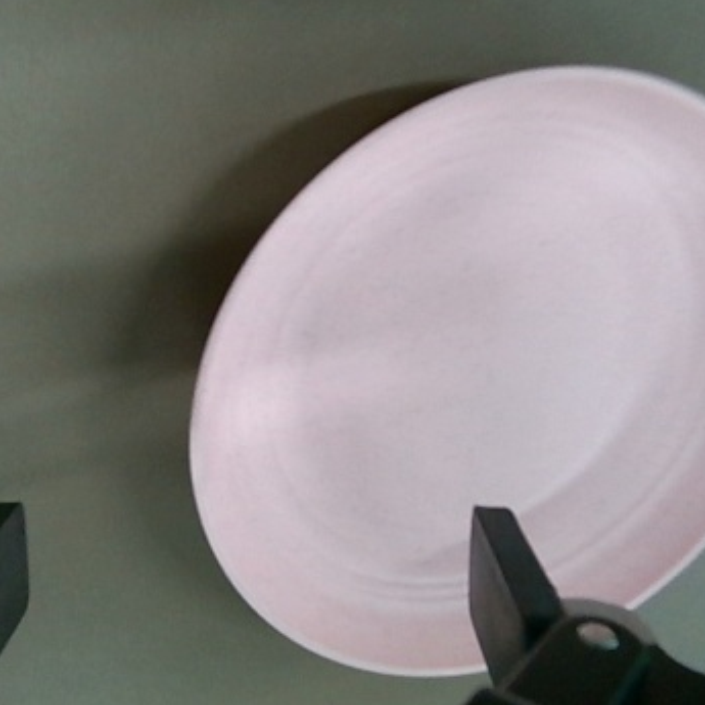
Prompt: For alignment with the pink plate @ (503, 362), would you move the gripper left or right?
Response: right

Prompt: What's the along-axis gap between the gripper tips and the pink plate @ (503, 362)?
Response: 4 inches

